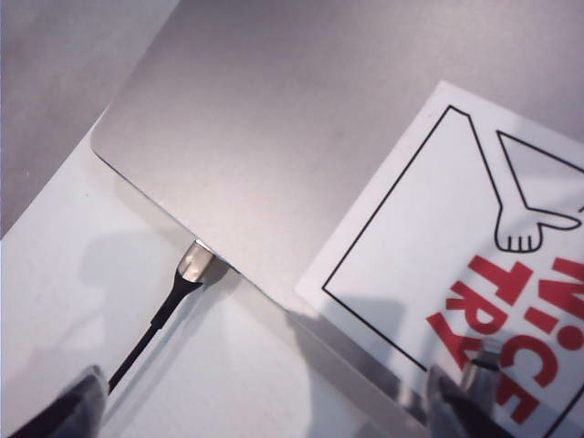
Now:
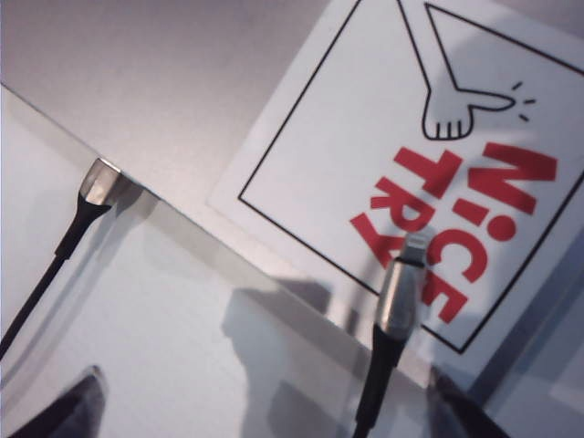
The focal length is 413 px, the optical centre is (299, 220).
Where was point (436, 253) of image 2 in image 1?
[509, 356]
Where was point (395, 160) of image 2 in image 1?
[469, 266]
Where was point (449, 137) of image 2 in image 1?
[520, 250]
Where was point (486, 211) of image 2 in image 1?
[556, 320]
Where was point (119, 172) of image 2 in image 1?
[213, 254]
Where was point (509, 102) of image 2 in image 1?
[576, 223]
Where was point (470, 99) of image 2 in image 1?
[539, 218]
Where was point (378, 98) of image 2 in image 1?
[453, 209]
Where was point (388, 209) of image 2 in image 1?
[462, 311]
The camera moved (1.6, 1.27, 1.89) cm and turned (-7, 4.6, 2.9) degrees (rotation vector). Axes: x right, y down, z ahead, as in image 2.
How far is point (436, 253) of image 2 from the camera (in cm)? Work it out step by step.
Same point in image 1: (509, 356)
Lens distortion: small
With the camera's turn undone = (509, 356) rotated by (7, -4.6, -2.9) degrees = (468, 289)
Parallax in y = 289 - 253 = 36 px
Pixels from centre = 289 - 220 = 69 px
Depth = (focal length · move down - pixels from centre · move ahead) / parallax = (413 · 1.27 - 69 · 1.89) / 36 = (524.51 - 130.41) / 36 = 394.1 / 36 = 10.9 cm
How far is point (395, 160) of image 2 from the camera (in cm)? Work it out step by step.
Same point in image 1: (469, 266)
Lens distortion: small
With the camera's turn undone = (469, 266) rotated by (7, -4.6, -2.9) degrees = (431, 207)
Parallax in y = 207 - 160 = 47 px
Pixels from centre = 207 - 220 = -13 px
Depth = (focal length · move down - pixels from centre · move ahead) / parallax = (413 · 1.27 - (-13) · 1.89) / 47 = (524.51 - (-24.57)) / 47 = 549.08 / 47 = 11.7 cm
